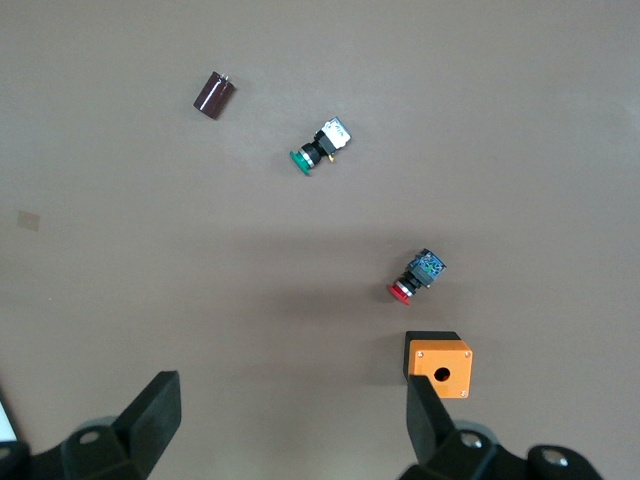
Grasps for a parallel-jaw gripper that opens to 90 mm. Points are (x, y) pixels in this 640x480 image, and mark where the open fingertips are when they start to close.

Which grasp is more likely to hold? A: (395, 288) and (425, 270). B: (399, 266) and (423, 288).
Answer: B

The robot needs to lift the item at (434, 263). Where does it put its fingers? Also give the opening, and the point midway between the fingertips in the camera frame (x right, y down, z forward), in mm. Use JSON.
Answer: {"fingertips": [[390, 261], [432, 294]], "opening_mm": 80, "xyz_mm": [127, 52, 552]}

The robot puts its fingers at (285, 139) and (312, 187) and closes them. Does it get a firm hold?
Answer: Yes

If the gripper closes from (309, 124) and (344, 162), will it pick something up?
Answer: Yes

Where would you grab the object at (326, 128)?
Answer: [[308, 130], [335, 165]]

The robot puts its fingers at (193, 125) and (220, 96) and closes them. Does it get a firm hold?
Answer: No

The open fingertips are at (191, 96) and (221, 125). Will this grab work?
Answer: Yes

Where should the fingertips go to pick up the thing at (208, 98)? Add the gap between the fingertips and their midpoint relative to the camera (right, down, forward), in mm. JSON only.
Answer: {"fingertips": [[199, 85], [232, 108]], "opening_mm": 50, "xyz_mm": [-139, -189, 504]}

